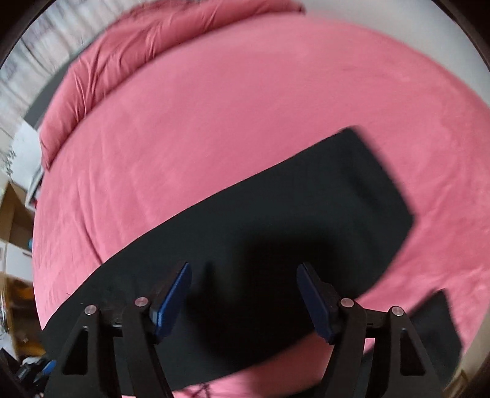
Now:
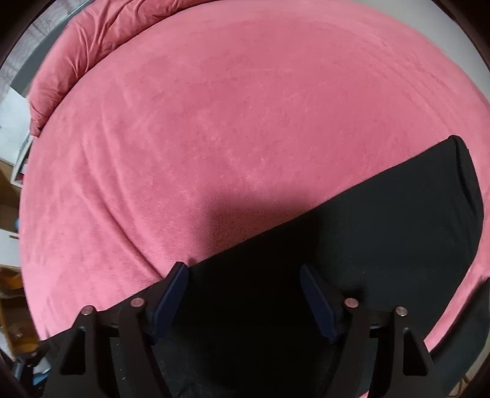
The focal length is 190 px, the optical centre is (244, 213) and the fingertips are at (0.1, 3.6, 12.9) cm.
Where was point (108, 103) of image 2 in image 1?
[94, 154]
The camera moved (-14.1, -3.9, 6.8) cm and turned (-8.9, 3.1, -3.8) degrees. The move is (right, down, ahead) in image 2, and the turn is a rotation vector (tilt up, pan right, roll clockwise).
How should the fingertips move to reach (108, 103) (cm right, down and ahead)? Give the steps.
Match in image 1: (94, 154)
Lens distortion: too large to triangulate
Depth ~ 15.8 cm
Right of the camera ~ -16.8 cm
Down from the camera ~ -13.6 cm
From the fingertips = (right, down, depth) - fingertips = (-16.8, -13.6, 15.8) - (0.1, 3.6, 12.9) = (-16.9, -17.2, 2.9) cm
Is that point where the fingertips would close? no
